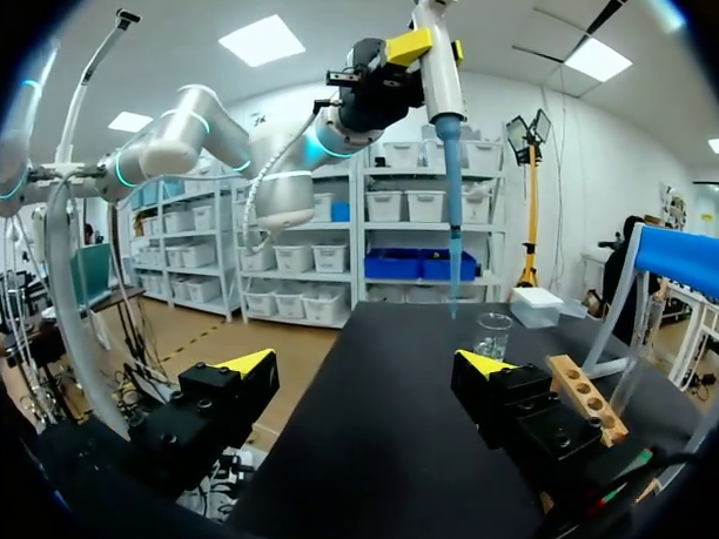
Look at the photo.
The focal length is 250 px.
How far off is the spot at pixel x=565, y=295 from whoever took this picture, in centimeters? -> ~200.5 cm
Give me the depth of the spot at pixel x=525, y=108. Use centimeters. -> ~174.9 cm
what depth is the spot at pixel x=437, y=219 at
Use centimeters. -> ~176.0 cm
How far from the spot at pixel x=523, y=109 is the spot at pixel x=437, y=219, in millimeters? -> ~1713 mm
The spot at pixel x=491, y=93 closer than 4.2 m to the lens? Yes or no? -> yes
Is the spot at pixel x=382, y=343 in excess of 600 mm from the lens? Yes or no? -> no
